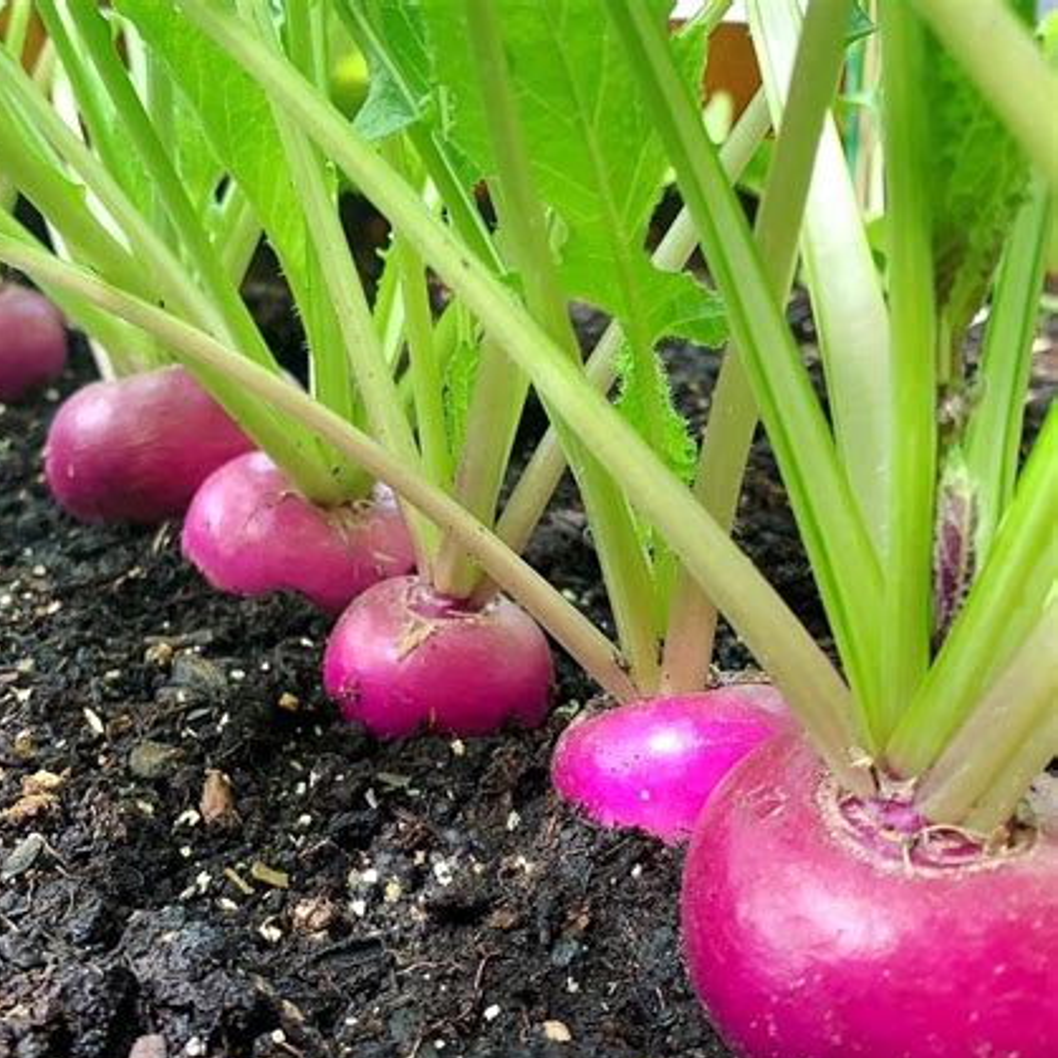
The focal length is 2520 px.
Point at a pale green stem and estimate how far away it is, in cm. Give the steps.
Position in the image: (614, 337)
Edges: (503, 539), (761, 94)
Apparent size = √((761 − 503)² + (539 − 94)²) = 514 px
Actual size ≈ 11.0 cm
Distance from the camera = focal length × actual size ÷ apparent size = 2520 × 11.0 ÷ 514 = 53.9 cm
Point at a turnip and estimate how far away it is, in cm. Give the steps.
Position in the image: (662, 756)
Edges: (561, 794), (786, 708)
Apparent size = √((786 − 561)² + (794 − 708)²) = 241 px
Actual size ≈ 4.7 cm
Distance from the camera = focal length × actual size ÷ apparent size = 2520 × 4.7 ÷ 241 = 49.1 cm
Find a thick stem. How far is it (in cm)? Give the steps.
Position in the image: (354, 319)
Edges: (279, 112), (430, 566)
Apparent size = √((430 − 279)² + (566 − 112)²) = 478 px
Actual size ≈ 10.2 cm
Distance from the camera = focal length × actual size ÷ apparent size = 2520 × 10.2 ÷ 478 = 53.8 cm
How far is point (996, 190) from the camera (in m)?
0.41
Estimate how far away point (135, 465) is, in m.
0.68
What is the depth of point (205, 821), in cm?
53.3
